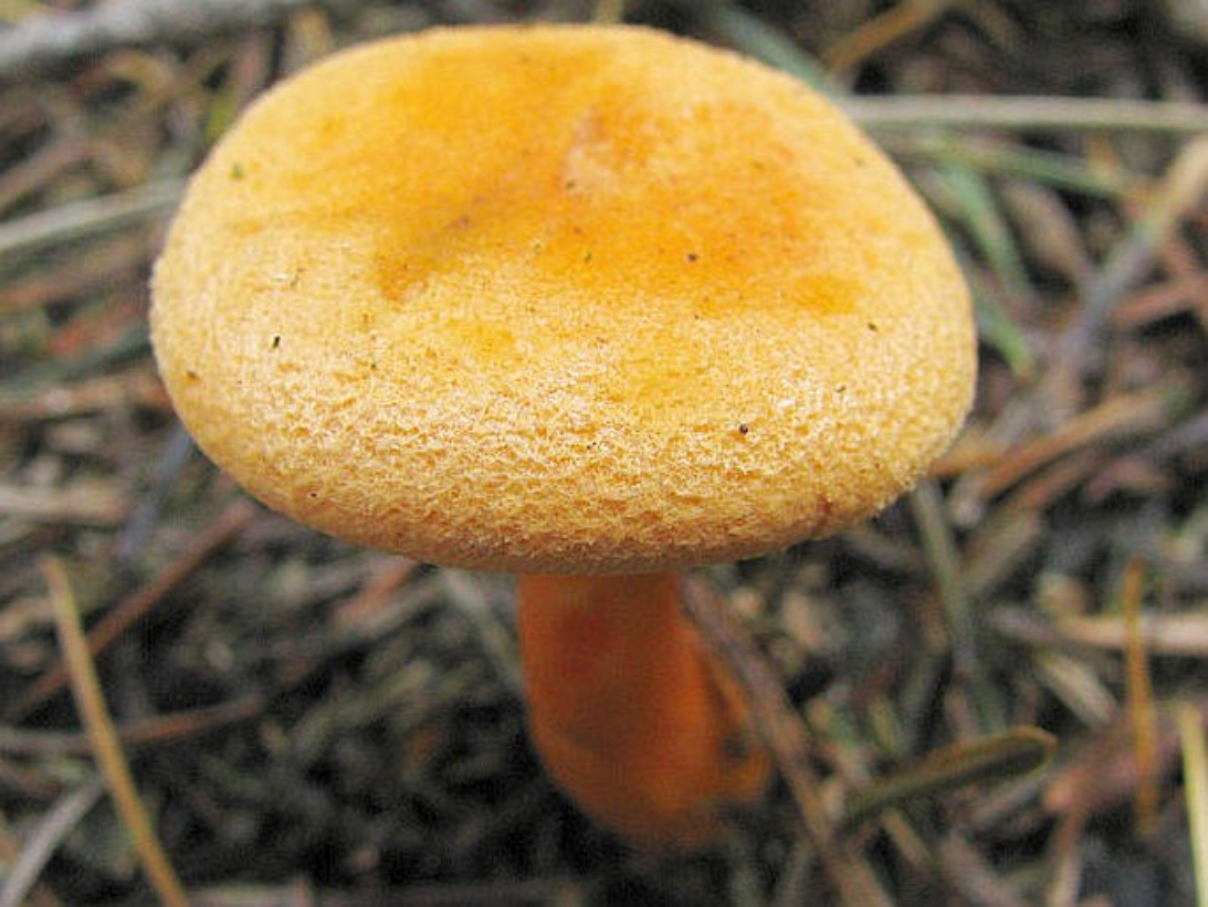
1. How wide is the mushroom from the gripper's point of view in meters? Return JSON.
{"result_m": 0.041}
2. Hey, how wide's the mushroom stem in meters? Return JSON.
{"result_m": 0.014}
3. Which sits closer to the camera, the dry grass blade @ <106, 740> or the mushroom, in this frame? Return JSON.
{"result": "mushroom"}
